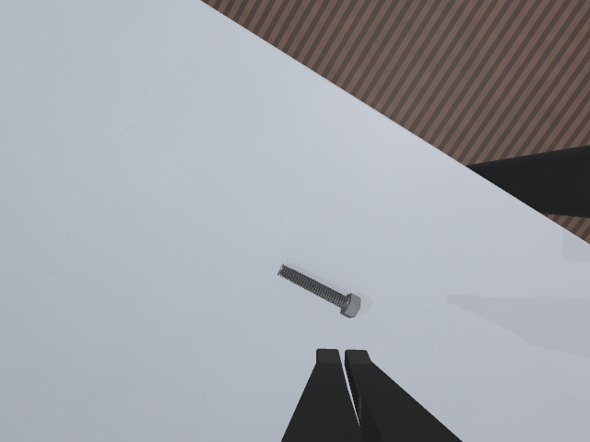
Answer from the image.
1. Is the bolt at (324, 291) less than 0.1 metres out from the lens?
no
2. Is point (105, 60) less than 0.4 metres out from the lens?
yes
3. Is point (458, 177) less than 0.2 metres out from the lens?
no
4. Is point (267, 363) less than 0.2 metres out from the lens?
no
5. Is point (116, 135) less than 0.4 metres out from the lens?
yes
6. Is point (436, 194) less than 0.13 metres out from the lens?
no
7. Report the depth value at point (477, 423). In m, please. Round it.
0.26 metres
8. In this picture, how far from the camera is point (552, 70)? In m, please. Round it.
0.87 metres
